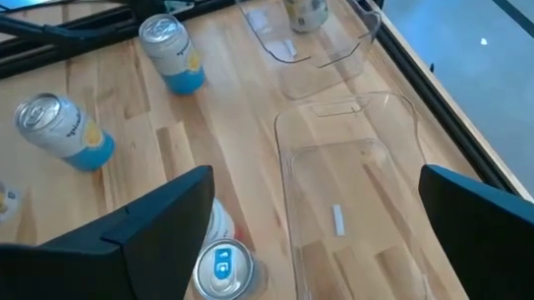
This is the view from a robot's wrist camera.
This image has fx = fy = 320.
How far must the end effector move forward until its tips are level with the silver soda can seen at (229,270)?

11.7 cm

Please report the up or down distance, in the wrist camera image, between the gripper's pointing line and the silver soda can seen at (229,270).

16.1 cm down

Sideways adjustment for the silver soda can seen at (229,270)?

6.5 cm left

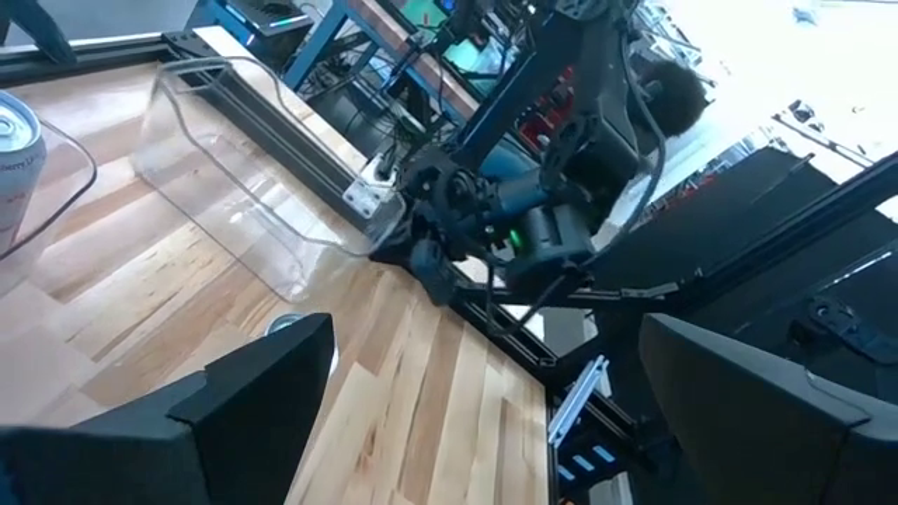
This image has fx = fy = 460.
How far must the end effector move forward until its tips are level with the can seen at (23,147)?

16.0 cm

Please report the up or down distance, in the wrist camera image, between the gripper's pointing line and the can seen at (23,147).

2.6 cm up

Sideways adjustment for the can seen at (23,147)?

25.0 cm left

